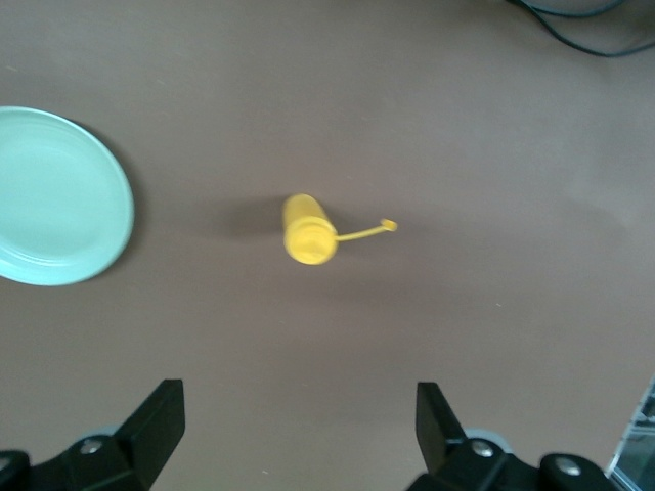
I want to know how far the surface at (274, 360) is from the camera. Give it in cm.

approximately 56.5 centimetres

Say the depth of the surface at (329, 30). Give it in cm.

approximately 44.9 centimetres

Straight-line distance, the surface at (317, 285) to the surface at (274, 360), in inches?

approximately 5.0 inches

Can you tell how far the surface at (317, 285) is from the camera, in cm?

approximately 54.0 centimetres

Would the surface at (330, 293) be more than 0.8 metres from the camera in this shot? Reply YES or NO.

NO

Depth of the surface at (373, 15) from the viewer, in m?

approximately 0.451 metres

